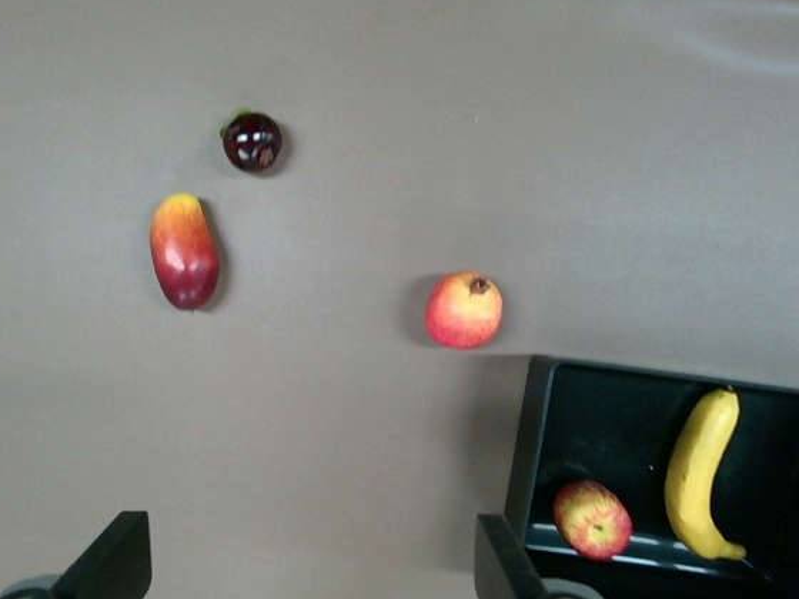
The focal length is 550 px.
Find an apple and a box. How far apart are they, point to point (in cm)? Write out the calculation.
Apple: at (592, 519), depth ≈ 55.0 cm
Box: at (534, 442), depth ≈ 54.0 cm
Difference across the image ≈ 10.1 cm
Depth difference = 55.0 − 54.0 = 1.0 cm
Total distance = √(difference across the image² + depth difference²) = √(10.1² + 1.0²) = 10.1 cm
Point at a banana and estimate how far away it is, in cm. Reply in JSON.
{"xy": [701, 472], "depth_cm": 56.3}
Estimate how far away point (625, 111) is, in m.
0.57
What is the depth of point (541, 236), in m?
0.59
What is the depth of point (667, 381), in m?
0.60
